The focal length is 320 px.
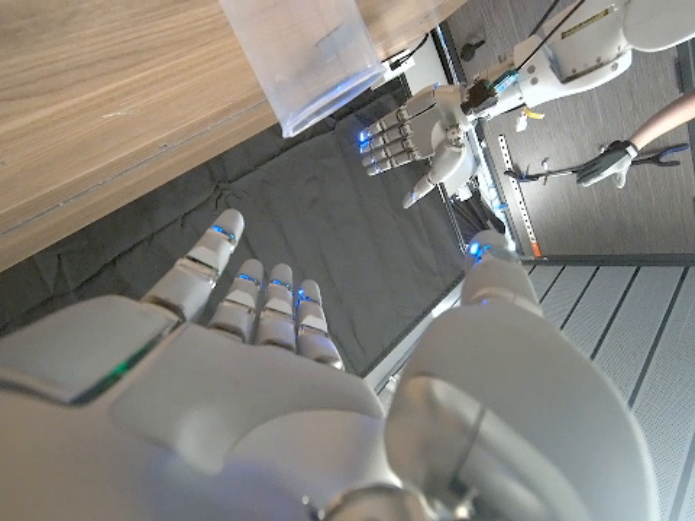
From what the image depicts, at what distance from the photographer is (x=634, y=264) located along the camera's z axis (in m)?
1.953

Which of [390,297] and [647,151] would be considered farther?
[647,151]

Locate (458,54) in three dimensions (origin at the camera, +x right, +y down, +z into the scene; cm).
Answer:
(68.9, -119.2, 205.8)

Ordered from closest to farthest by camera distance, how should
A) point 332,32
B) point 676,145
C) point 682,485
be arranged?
1. point 332,32
2. point 682,485
3. point 676,145

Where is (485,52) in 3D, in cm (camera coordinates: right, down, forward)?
(80.9, -112.7, 193.8)

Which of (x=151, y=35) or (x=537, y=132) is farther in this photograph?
(x=537, y=132)

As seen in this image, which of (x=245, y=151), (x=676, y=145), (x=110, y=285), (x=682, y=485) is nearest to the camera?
(x=110, y=285)

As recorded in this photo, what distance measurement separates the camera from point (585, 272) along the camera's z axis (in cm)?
212.6

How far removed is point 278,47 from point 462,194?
2.333m

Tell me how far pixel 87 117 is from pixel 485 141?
7.789 feet

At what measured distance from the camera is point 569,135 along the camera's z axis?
186.8 centimetres

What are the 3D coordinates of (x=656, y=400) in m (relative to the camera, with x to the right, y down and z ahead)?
(1.267, 0.532, 1.344)

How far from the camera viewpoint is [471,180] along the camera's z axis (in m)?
2.400

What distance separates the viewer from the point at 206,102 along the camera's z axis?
390 millimetres

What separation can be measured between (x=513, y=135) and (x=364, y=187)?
148.0cm

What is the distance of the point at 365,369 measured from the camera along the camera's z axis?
1205 millimetres

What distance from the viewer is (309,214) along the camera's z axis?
1.019 metres

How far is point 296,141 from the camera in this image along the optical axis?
96.6 centimetres

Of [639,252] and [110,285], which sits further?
[639,252]

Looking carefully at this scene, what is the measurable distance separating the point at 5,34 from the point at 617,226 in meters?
2.478

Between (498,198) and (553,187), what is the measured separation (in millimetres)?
381

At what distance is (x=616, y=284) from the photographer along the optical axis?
193.0 cm

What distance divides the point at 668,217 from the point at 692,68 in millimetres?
660
